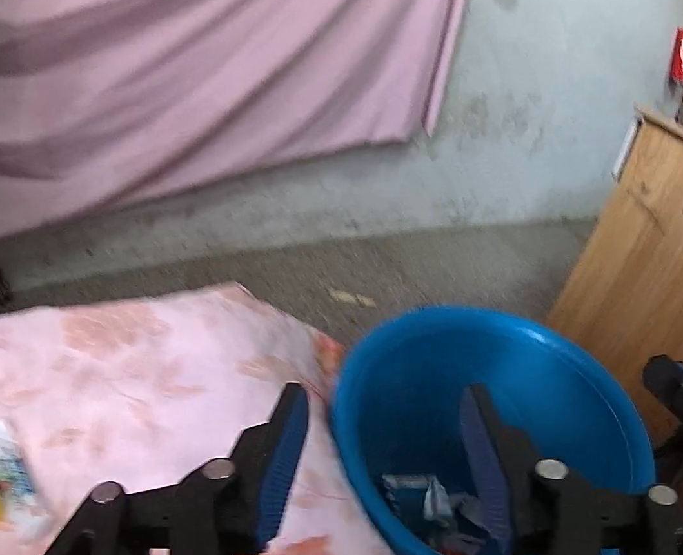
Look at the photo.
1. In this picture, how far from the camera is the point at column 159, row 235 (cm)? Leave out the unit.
103
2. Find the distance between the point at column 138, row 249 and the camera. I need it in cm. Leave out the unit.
102
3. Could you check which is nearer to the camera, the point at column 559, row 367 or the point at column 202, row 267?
point at column 559, row 367
